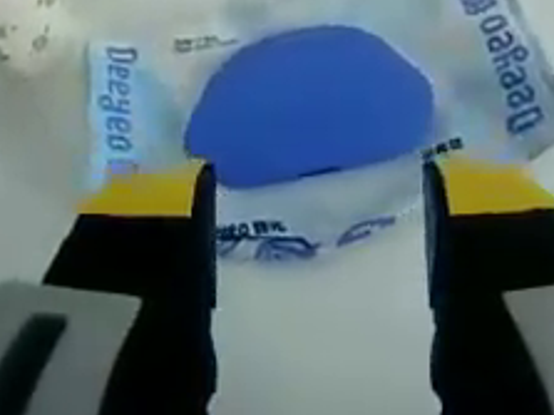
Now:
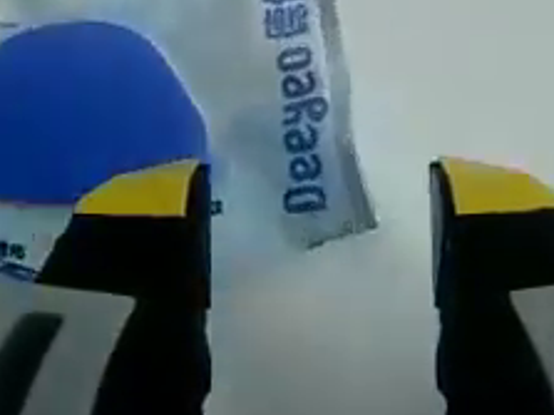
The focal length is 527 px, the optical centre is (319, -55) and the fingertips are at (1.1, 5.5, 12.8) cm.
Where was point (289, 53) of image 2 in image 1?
[488, 20]
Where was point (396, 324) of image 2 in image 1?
out of view
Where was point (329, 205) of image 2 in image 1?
[546, 118]
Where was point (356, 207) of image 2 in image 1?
out of view
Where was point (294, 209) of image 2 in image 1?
[517, 130]
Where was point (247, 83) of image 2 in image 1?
[459, 48]
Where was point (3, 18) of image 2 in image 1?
[223, 37]
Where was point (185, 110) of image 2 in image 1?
[415, 78]
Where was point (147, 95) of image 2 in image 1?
[382, 74]
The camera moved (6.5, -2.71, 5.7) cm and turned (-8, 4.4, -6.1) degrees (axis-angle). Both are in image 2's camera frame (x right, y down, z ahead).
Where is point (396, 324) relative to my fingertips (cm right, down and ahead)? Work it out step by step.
In image 1: out of view, so can't triangulate
Estimated depth ≈ 13.3 cm
Right of the camera ≈ 2.4 cm
Down from the camera ≈ 12.0 cm
Offset = (right, down, depth) - fingertips = (2.4, 12.0, 13.3) - (1.1, 5.5, 12.8) = (1.3, 6.5, 0.5) cm
Is that point where the fingertips would close? no
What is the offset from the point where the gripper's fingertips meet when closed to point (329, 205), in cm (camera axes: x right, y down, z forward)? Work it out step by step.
In image 1: (546, 118)
Lens distortion: too large to triangulate
Estimated depth ≈ 14.5 cm
Right of the camera ≈ 0.3 cm
Down from the camera ≈ 7.9 cm
Offset = (right, down, depth) - fingertips = (0.3, 7.9, 14.5) - (1.1, 5.5, 12.8) = (-0.8, 2.4, 1.7) cm
Is that point where the fingertips would close? no
